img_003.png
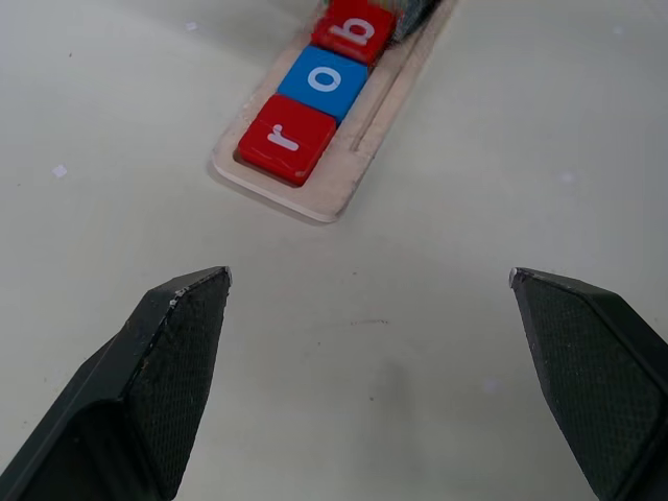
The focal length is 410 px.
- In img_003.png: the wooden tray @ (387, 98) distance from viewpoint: 17.7 cm
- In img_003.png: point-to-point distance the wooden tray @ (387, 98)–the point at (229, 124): 6.8 cm
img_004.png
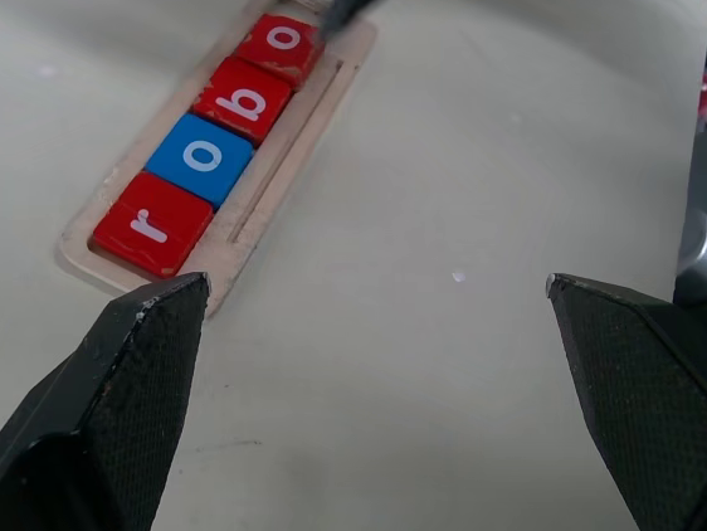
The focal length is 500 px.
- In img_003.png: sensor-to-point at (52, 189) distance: 16.0 cm
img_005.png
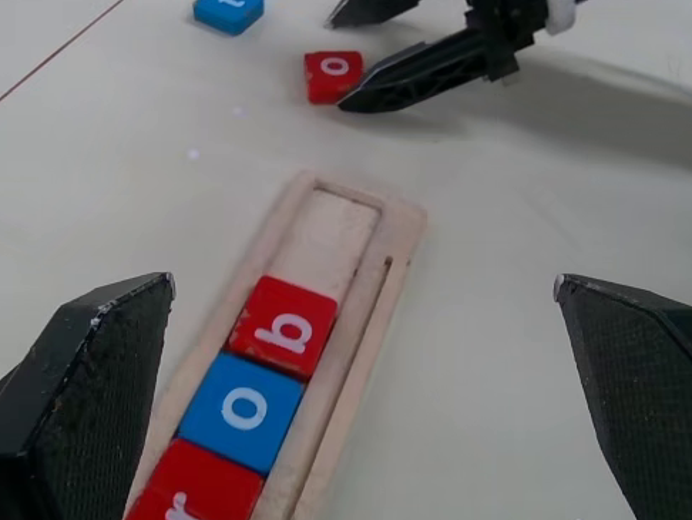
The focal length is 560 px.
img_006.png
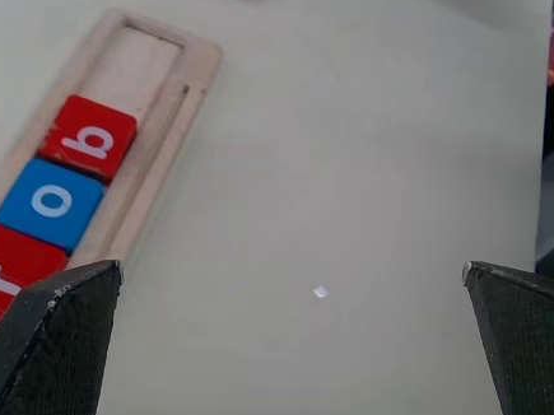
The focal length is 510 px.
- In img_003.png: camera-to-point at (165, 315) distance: 7.0 cm
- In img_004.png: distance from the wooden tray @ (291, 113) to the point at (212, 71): 3.8 cm
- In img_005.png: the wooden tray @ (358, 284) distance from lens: 21.3 cm
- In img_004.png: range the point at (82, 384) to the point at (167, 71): 17.4 cm
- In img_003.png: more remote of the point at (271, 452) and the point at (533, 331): the point at (271, 452)
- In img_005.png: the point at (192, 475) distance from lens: 16.3 cm
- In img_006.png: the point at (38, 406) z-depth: 6.2 cm
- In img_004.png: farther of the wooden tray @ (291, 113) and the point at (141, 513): the wooden tray @ (291, 113)
